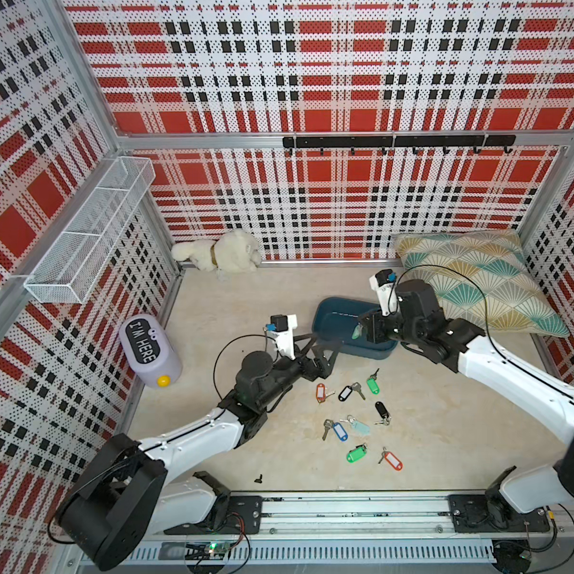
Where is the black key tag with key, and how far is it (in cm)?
(379, 407), 90.2 cm
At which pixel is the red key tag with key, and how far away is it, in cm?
(391, 458), 82.0 cm
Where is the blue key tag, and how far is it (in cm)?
(341, 435), 86.1 cm
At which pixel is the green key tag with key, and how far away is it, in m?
(371, 380), 0.951 m
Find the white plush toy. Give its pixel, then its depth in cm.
(236, 250), 113.6 cm
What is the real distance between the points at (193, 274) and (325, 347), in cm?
70.4
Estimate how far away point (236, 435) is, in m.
0.599
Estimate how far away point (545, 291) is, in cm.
108.8
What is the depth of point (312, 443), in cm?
85.5
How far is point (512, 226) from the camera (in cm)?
116.7
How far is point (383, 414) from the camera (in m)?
0.892
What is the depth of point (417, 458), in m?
0.832
